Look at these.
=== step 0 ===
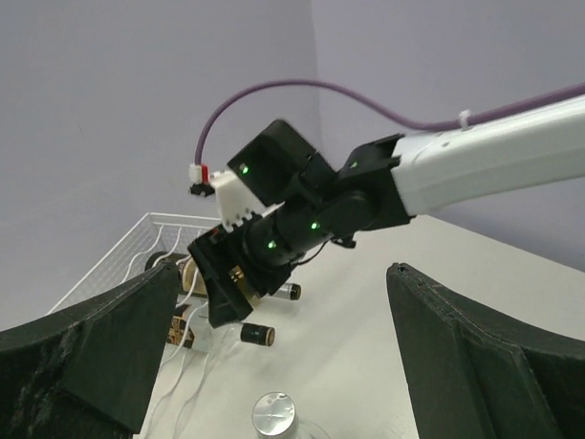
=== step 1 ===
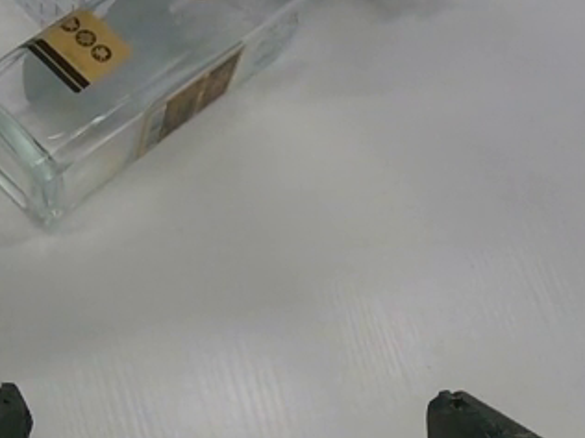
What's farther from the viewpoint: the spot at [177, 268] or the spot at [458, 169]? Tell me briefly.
The spot at [458, 169] lies farther out.
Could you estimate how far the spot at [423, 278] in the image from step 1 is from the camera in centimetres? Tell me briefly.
43.0 cm or so.
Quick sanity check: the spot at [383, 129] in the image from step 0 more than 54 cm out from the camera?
Yes.
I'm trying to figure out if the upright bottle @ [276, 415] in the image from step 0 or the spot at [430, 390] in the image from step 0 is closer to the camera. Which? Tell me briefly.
Going with the spot at [430, 390] in the image from step 0.
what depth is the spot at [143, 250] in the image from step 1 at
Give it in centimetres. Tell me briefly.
Close to 38.3 cm.
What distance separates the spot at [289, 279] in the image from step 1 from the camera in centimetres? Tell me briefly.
Roughly 40.2 cm from the viewpoint.
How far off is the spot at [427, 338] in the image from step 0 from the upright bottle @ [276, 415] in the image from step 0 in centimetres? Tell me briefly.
About 20.9 cm apart.
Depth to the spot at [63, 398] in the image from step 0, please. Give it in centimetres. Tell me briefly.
Its depth is about 7.7 cm.
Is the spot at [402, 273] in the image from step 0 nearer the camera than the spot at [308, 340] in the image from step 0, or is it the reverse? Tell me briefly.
The spot at [402, 273] in the image from step 0 sits closer.
